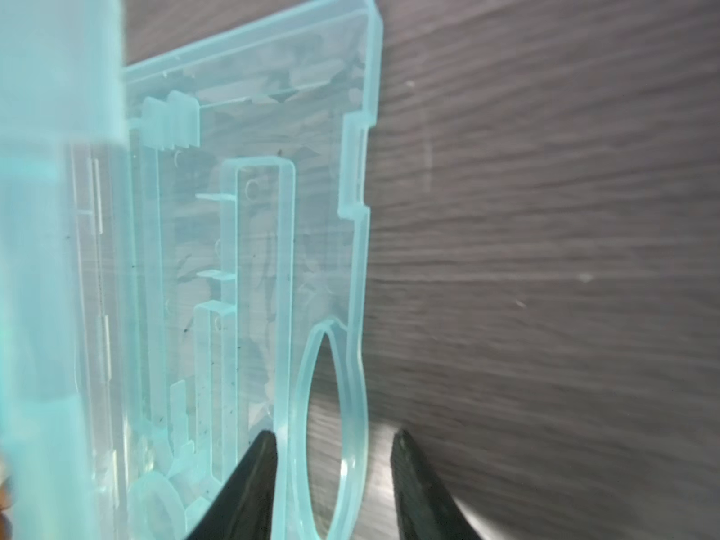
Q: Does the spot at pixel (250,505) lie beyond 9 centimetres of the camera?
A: nope
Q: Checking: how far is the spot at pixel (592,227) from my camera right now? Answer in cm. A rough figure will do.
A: 7 centimetres
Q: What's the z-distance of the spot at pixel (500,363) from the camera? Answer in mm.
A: 83 millimetres
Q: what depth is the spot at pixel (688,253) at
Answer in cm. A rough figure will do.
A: 6 centimetres
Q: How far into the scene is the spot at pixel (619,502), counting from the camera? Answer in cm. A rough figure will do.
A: 7 centimetres
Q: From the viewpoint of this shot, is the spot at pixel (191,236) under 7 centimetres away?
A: nope
